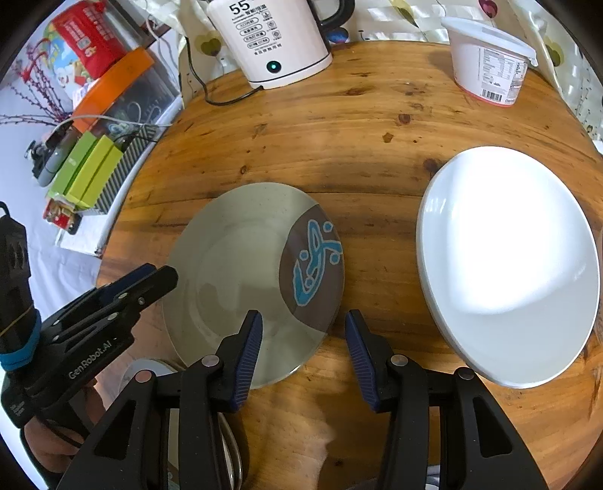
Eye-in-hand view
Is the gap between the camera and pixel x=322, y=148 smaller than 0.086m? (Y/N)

N.

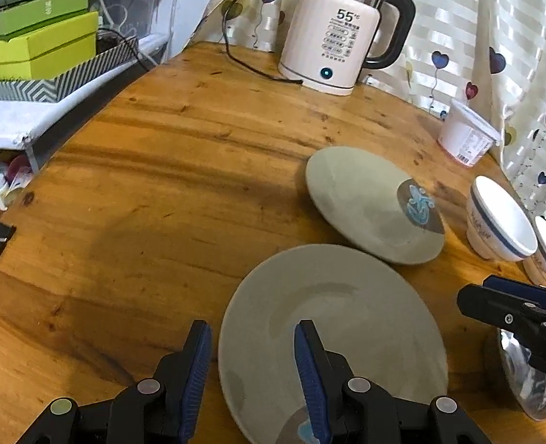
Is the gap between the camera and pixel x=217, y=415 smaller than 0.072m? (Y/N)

N.

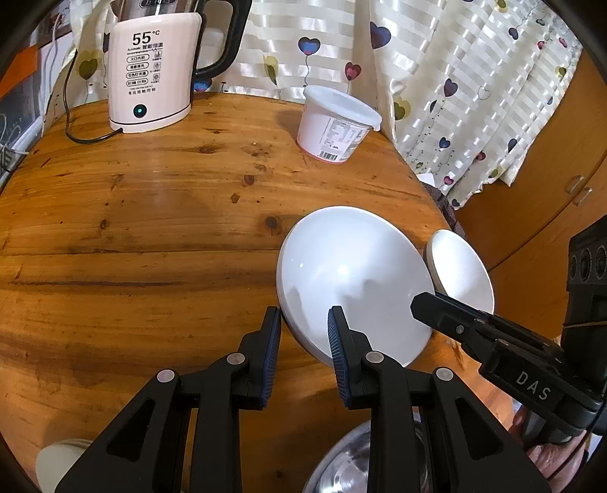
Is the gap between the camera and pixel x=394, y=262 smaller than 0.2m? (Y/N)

Y.

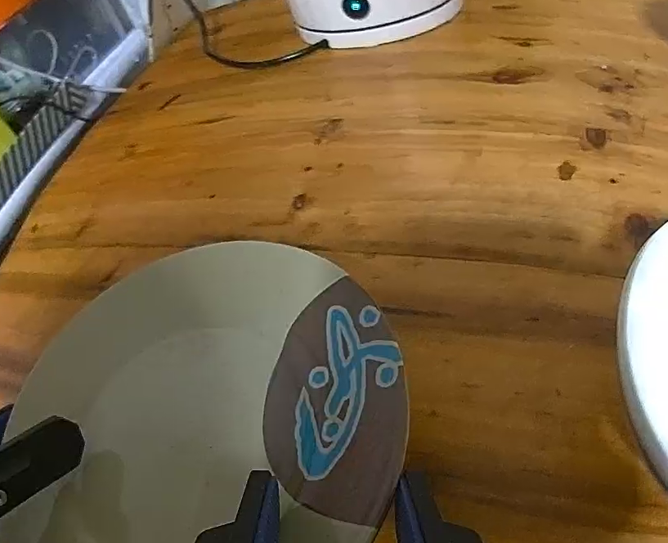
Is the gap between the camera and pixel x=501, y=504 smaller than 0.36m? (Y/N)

Y.

